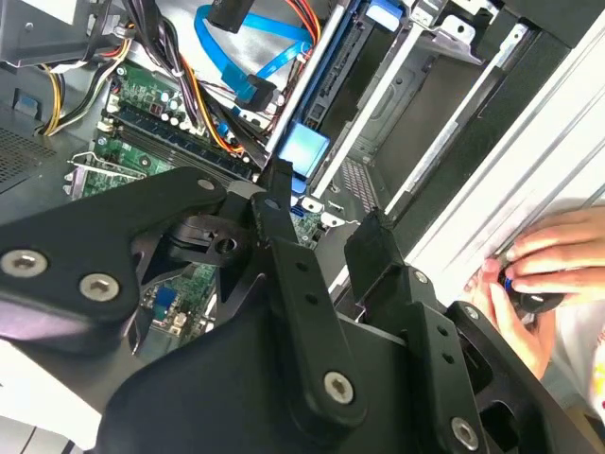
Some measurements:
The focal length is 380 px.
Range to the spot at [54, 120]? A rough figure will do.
13 in
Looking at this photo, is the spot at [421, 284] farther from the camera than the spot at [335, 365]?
yes
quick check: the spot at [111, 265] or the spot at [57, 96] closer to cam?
the spot at [111, 265]
